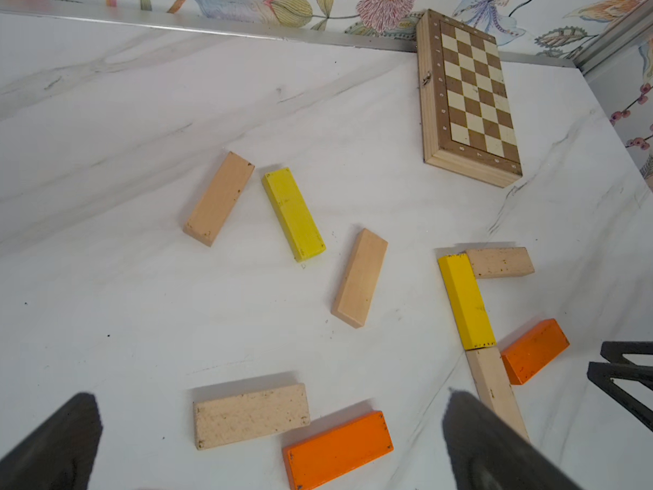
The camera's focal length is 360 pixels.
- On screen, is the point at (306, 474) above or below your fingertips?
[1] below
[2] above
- [1] below
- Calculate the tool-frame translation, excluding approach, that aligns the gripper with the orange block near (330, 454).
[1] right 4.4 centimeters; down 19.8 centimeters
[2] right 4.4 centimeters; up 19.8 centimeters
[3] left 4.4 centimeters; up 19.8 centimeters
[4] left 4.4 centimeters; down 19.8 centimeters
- [1] right 4.4 centimeters; down 19.8 centimeters
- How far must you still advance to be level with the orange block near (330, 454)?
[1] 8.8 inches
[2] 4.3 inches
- [2] 4.3 inches
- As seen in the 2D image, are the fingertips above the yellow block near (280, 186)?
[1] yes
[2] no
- [2] no
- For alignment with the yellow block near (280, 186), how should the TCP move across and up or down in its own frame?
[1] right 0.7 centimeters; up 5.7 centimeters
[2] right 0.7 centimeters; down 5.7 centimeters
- [2] right 0.7 centimeters; down 5.7 centimeters
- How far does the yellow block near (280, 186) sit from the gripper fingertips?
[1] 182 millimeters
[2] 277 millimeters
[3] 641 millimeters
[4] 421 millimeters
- [2] 277 millimeters
